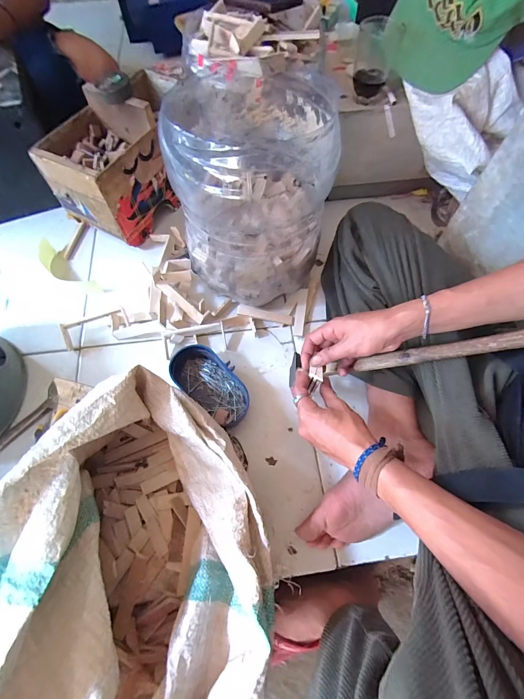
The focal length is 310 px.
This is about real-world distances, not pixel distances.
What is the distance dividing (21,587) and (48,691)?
0.092 m

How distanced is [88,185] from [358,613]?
753mm

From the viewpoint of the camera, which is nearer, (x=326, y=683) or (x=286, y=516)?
(x=326, y=683)

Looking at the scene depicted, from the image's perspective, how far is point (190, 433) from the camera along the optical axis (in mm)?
386

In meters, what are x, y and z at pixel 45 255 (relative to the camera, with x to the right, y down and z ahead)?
(-0.434, -0.188, 0.623)

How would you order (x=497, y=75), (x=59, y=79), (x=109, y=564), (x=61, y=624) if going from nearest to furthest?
(x=61, y=624) < (x=109, y=564) < (x=497, y=75) < (x=59, y=79)

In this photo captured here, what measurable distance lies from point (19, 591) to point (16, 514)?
0.079 meters

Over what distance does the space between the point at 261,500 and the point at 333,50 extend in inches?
33.82

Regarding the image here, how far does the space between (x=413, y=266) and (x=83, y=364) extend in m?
0.595

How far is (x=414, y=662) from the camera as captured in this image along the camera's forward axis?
8.36 inches

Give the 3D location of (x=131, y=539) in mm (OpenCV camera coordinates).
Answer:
(-183, 267, 436)

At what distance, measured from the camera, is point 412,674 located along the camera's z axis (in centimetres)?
20.7

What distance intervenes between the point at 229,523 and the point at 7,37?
3.340 feet

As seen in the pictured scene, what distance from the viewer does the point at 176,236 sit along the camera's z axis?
2.170 feet

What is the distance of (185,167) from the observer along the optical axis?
385 mm

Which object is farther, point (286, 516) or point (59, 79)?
point (59, 79)

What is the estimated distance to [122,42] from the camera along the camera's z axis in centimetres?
101.5

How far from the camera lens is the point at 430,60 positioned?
0.509 meters

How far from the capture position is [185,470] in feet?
1.368

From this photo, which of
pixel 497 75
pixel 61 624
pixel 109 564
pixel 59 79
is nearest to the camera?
pixel 61 624

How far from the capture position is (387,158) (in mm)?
657

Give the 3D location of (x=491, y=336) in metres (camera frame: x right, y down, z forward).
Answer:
(0.282, -0.016, 0.385)

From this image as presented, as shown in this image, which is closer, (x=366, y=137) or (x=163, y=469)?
(x=163, y=469)
